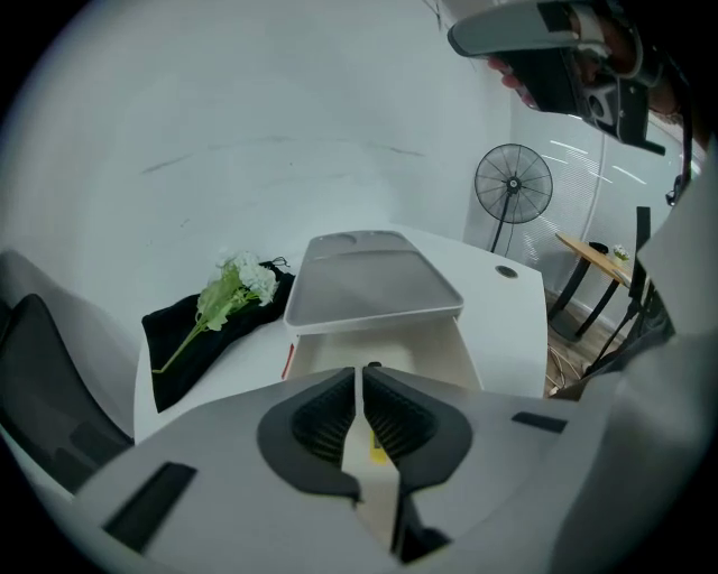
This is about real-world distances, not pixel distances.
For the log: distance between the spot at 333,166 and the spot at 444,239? 45.2 cm
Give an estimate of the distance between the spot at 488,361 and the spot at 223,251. 55.2 cm
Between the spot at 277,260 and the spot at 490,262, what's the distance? 62.0 cm
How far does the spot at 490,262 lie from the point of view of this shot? 43.4 cm
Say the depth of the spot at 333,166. 43.5 cm
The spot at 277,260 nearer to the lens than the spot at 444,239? yes
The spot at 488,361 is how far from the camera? 19.8 cm
